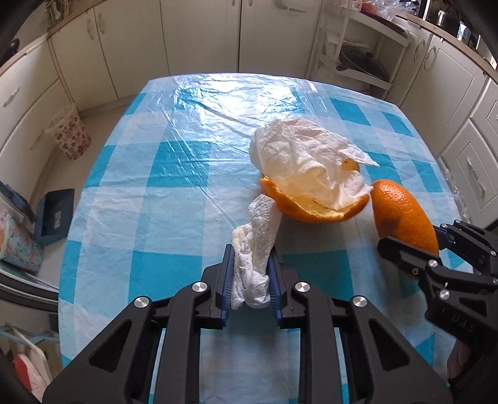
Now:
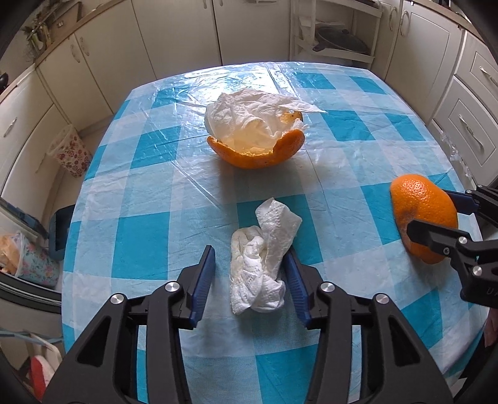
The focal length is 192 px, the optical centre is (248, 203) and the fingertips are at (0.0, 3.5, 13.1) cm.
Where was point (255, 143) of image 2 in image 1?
[310, 191]
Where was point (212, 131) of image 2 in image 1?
[261, 165]
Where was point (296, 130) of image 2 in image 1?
[366, 195]
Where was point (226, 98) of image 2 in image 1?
[282, 127]
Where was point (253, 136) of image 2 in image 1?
[311, 184]
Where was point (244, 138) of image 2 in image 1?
[300, 184]
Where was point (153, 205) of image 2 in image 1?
[179, 244]
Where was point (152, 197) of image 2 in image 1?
[178, 232]
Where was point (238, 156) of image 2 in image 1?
[303, 214]
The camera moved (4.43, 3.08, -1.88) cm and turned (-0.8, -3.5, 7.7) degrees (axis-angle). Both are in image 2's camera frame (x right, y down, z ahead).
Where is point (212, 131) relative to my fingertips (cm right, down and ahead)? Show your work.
Same point in image 1: (261, 165)
Lens distortion: small
Corrected for the turn = (261, 165) rotated by (0.8, 3.5, -7.7) degrees = (267, 160)
Parallax in x = 267 - 212 = 55 px
Pixels from centre = 267 - 248 = 19 px
Depth = (focal length * move right - pixels from centre * move ahead) / parallax = (192 * 4.43 - 19 * (-1.88)) / 55 = (850.56 - (-35.72)) / 55 = 886.28 / 55 = 16.1 cm
Right of the camera ≈ -3.2 cm
Down from the camera ≈ -6.4 cm
From the fingertips = (right, down, depth) - fingertips = (-3.2, -6.4, 16.1) - (0.0, 3.5, 13.1) = (-3.2, -9.9, 3.0) cm
Is that point where the fingertips would close? no
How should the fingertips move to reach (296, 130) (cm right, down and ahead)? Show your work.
Same point in image 1: (366, 195)
Lens distortion: too large to triangulate
Estimated depth ≈ 11.3 cm
Right of the camera ≈ 3.0 cm
Down from the camera ≈ -4.6 cm
From the fingertips = (right, down, depth) - fingertips = (3.0, -4.6, 11.3) - (0.0, 3.5, 13.1) = (3.0, -8.1, -1.8) cm
Is that point where the fingertips would close? no
